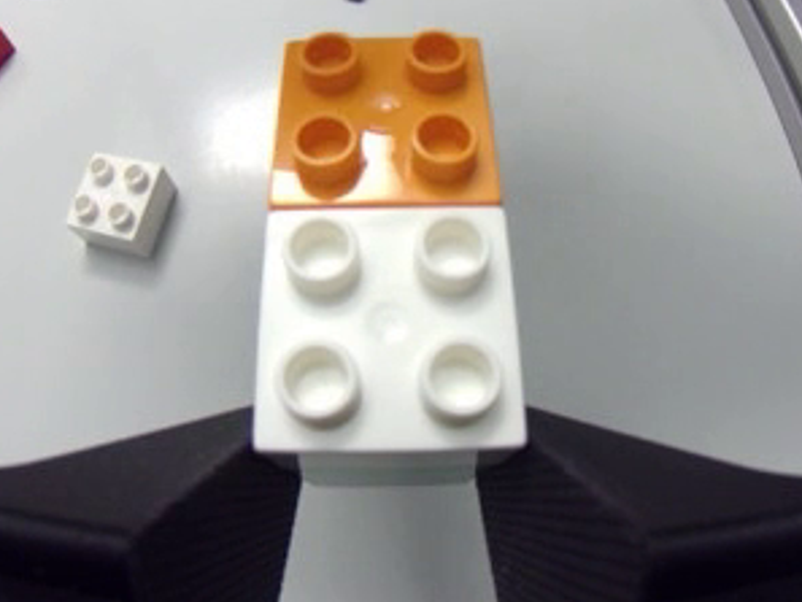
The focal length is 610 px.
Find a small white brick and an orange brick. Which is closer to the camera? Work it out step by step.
Small white brick: at (122, 201), depth ≈ 20.9 cm
Orange brick: at (387, 144), depth ≈ 8.5 cm
Compare the depths: 8.5 < 20.9
Answer: orange brick
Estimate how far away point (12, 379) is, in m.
0.204
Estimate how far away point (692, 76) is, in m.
0.254
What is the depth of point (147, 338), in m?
0.211
